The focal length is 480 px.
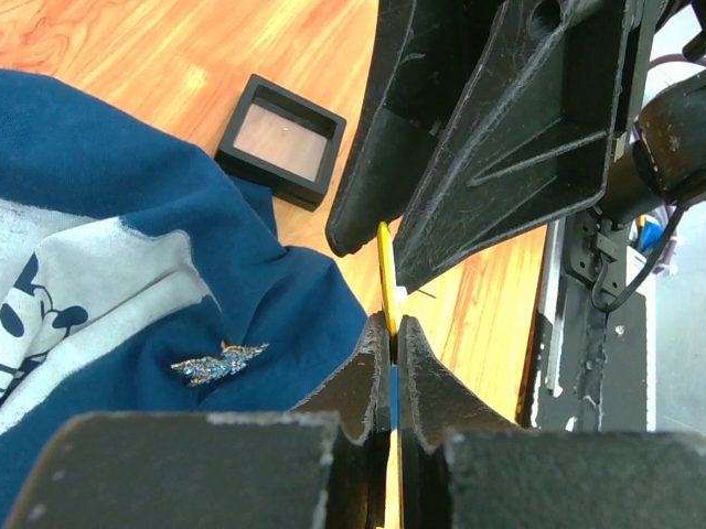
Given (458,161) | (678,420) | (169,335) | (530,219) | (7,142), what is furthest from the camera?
(678,420)

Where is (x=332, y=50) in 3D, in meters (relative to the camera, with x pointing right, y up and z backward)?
(-0.015, 0.170, -0.381)

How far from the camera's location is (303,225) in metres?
0.32

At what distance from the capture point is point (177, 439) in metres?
0.04

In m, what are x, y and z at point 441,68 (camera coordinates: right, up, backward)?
(0.030, 0.065, -0.156)

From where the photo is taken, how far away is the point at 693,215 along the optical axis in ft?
1.72

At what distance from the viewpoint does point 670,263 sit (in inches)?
18.20

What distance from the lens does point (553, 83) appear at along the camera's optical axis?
0.445 ft

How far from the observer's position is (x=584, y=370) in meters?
0.36

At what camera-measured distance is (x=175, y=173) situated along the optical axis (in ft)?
0.64

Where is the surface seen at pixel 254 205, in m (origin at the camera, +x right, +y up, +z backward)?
(-0.060, 0.036, -0.303)

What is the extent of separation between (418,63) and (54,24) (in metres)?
0.26

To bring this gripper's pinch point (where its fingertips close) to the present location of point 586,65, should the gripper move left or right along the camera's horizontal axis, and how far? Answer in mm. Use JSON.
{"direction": "right", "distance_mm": 53}

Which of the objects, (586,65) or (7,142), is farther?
(7,142)

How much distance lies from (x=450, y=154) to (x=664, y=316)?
41.9 cm

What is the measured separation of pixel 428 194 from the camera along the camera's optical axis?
0.426ft

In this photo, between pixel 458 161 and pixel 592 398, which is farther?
pixel 592 398

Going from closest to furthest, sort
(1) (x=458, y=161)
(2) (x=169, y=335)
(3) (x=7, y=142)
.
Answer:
(1) (x=458, y=161) → (3) (x=7, y=142) → (2) (x=169, y=335)

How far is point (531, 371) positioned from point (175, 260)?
0.870 ft

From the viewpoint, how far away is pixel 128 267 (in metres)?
0.20

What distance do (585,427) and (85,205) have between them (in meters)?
0.35

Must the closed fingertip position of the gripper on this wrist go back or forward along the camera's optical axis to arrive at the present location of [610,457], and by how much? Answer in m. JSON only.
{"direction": "back", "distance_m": 0.117}

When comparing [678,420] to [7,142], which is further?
[678,420]

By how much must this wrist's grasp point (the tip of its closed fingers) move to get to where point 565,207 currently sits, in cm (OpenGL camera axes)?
(5.6, 3.7, -0.1)

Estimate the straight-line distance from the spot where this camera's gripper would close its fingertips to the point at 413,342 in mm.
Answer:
33

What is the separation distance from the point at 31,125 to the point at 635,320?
1.467 ft

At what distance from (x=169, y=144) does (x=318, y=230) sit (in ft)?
0.44
